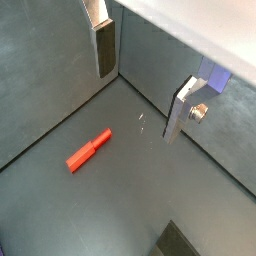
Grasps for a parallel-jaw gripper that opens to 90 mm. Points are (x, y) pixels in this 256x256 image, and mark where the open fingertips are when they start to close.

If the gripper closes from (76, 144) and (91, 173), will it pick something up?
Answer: Yes

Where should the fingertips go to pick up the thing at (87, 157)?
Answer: [[85, 143], [98, 160]]

